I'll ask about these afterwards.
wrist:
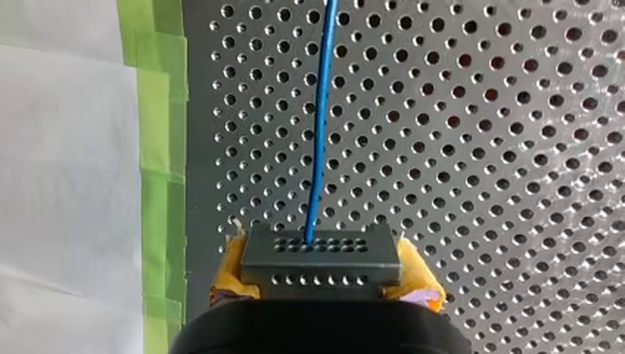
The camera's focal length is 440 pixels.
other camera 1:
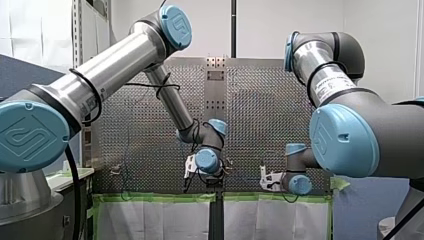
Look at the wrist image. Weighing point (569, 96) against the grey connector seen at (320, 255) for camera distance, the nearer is the grey connector seen at (320, 255).
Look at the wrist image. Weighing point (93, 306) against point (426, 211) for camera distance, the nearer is point (426, 211).
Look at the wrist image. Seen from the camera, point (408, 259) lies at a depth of 12 centimeters.
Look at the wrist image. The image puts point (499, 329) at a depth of 36 centimeters.
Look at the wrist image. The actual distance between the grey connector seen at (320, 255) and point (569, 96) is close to 24 centimeters.
